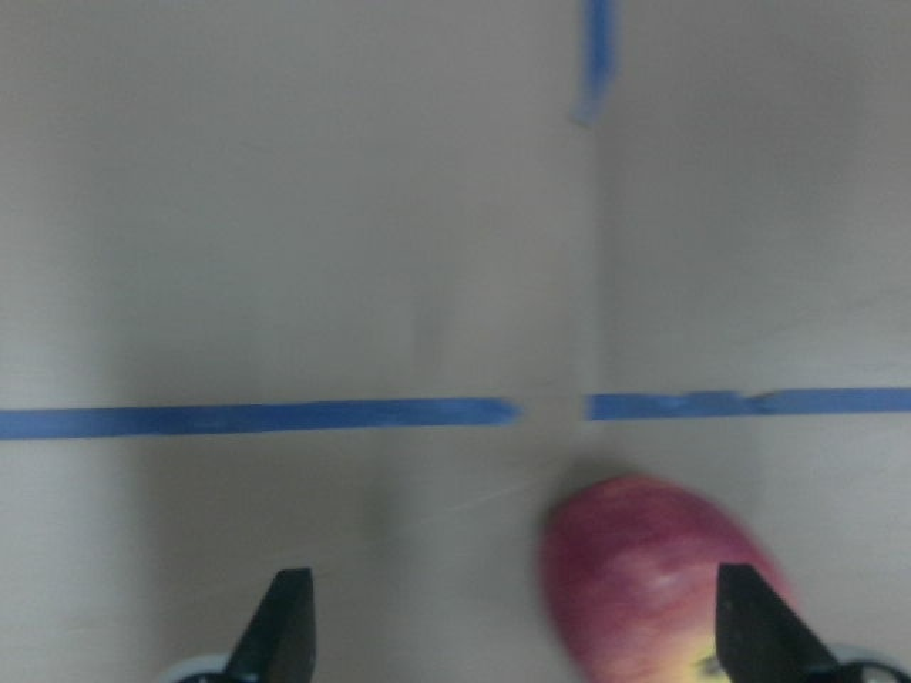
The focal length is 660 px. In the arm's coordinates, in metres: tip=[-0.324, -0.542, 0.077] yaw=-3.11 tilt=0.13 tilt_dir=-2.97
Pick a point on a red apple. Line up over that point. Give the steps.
Red apple: at (634, 548)
Spot straight below the gripper: (466, 480)
Gap right in the image ≈ 0.045 m
Gap up in the image ≈ -0.007 m
Image right, in the arm's axes = (cos(yaw), sin(yaw)) = (cos(-3.11), sin(-3.11)) = (-1.000, -0.032)
Image up, in the arm's axes = (-sin(yaw), cos(yaw)) = (0.032, -1.000)
Move = gap right × image right + gap up × image up = 0.045 × (-1.000, -0.032) + (-0.007) × (0.032, -1.000) = (-0.045, 0.006) m
New position = tip + move = (-0.324, -0.542) + (-0.045, 0.006) = (-0.369, -0.536) m
Length of the move = √((-0.045)² + 0.006²) = 0.045 m
Lined up before the move (within 0.02 m)? 0.045 ≥ 0.02, so no
